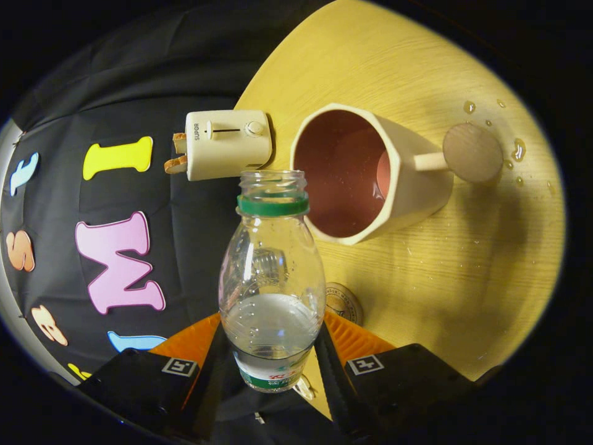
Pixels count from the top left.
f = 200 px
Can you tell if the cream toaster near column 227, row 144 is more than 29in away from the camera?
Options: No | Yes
No

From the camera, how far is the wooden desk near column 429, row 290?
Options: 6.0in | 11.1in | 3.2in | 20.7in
6.0in

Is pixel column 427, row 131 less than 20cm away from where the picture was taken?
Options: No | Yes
Yes

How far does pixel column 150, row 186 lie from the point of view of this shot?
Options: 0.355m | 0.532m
0.532m

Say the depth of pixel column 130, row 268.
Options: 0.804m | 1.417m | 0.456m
0.456m

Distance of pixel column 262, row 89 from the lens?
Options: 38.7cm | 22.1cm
38.7cm

